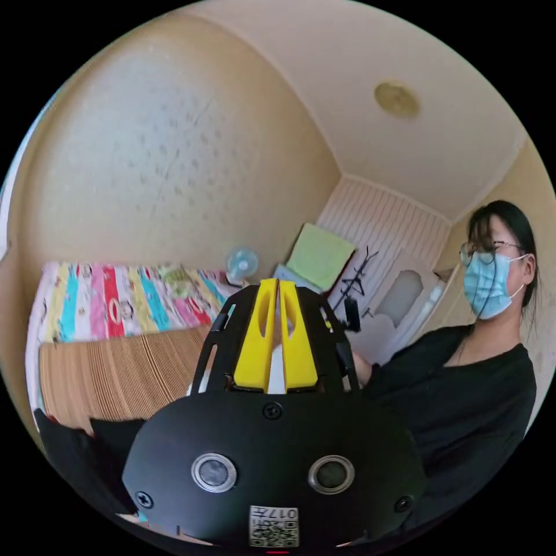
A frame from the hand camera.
depth reading for the spot at (401, 164)	1.34 meters
the spot at (229, 274) distance to camera	1.79 meters
the spot at (153, 189) depth from viewpoint	0.84 meters
depth difference (the spot at (339, 189) farther than the spot at (212, 184))	1.30 meters
the spot at (348, 239) depth from viewpoint	2.41 meters
distance the spot at (153, 189) to the spot at (401, 164)	2.58 meters
the spot at (402, 163) depth estimate	1.31 meters
